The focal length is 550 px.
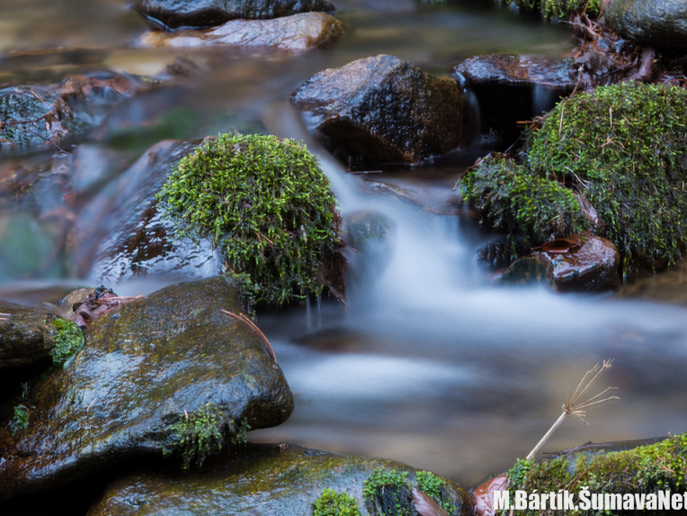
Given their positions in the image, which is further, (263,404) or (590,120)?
(590,120)

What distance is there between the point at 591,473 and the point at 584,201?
2957 mm

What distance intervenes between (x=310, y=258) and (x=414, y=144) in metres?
2.49

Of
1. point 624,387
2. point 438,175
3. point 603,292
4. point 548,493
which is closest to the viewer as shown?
point 548,493

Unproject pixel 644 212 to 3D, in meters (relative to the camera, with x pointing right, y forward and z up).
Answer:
(2.62, 4.84, 0.39)

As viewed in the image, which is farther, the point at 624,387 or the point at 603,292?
the point at 603,292

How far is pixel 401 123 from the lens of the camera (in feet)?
19.0

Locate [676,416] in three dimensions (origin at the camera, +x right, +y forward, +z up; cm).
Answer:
(205, 343, -98)

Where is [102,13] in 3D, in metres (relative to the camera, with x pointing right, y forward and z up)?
(-4.02, 8.98, 4.07)

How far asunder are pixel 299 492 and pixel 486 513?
3.03ft

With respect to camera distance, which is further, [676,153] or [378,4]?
[378,4]

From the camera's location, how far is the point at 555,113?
5.18 meters

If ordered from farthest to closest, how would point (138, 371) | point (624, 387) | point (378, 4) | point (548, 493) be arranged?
point (378, 4) → point (624, 387) → point (138, 371) → point (548, 493)

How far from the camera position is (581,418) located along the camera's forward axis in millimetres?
3214

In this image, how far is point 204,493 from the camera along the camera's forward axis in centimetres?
234

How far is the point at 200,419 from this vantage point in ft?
8.09

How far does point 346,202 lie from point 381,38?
4.12m

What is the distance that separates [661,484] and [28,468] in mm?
2653

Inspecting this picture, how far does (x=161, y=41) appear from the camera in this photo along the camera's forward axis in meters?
7.97

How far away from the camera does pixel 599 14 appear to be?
23.2ft

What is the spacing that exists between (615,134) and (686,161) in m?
0.84

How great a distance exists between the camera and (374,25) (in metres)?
8.69

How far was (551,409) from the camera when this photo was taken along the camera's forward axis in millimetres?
3476
